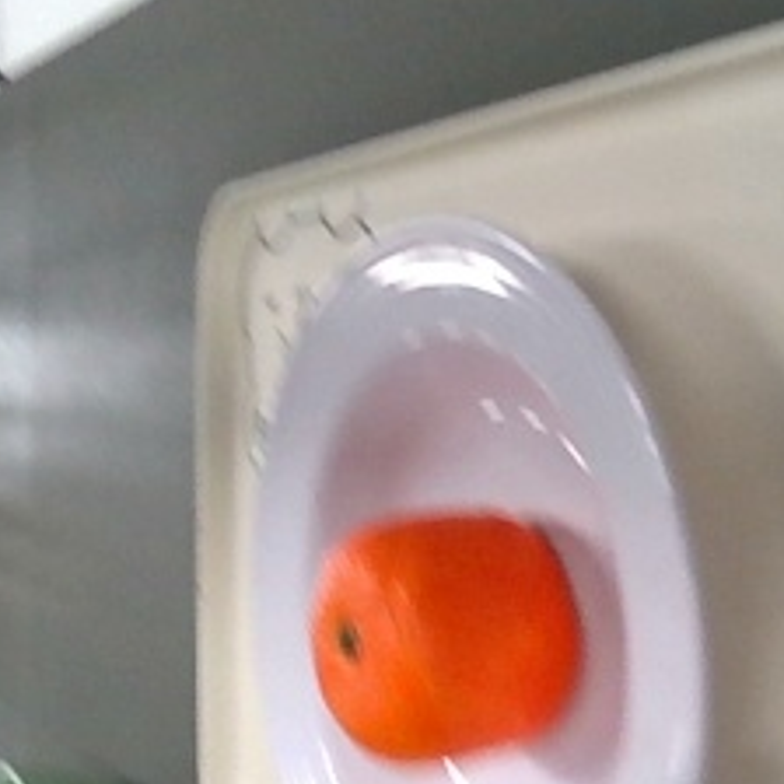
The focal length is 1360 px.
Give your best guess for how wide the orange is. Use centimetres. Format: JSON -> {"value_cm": 6.8}
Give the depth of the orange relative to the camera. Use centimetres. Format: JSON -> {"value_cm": 33.3}
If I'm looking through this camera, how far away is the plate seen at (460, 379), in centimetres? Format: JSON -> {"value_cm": 38.4}
